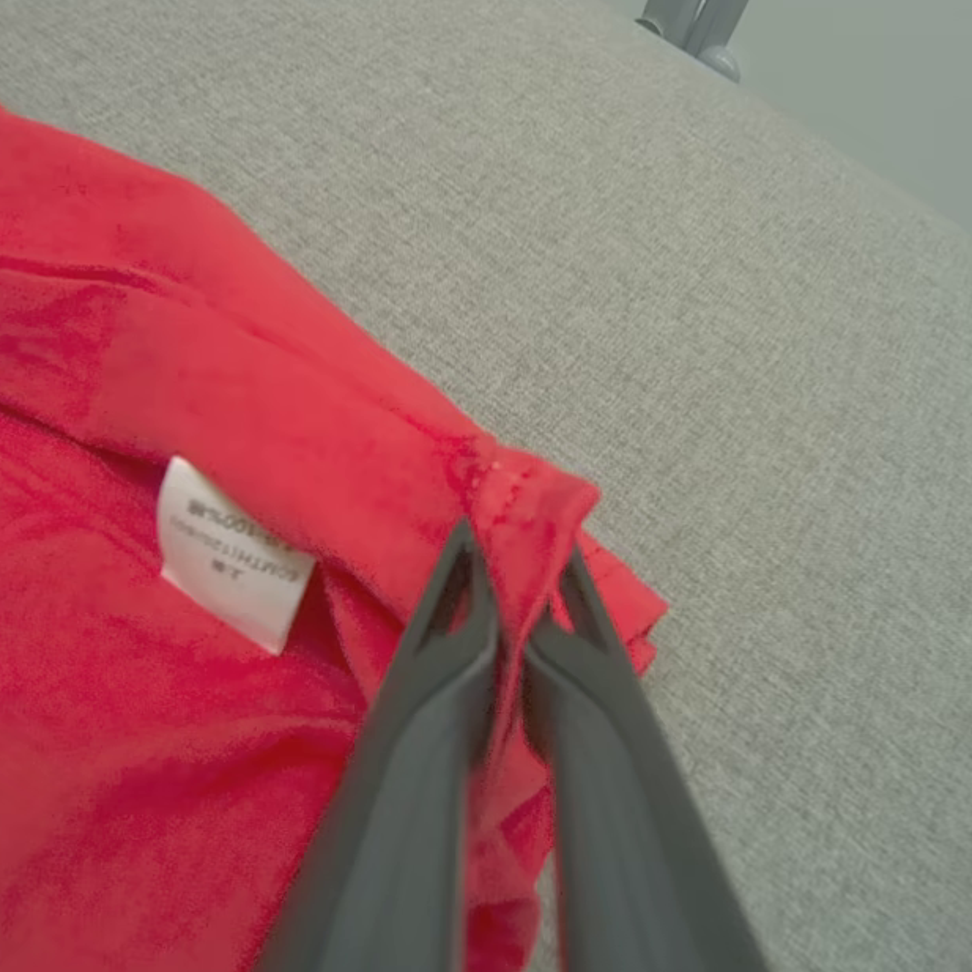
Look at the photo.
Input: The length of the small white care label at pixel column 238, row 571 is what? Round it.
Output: 3 centimeters
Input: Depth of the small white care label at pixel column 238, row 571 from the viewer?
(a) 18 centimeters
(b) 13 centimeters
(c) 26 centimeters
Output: b
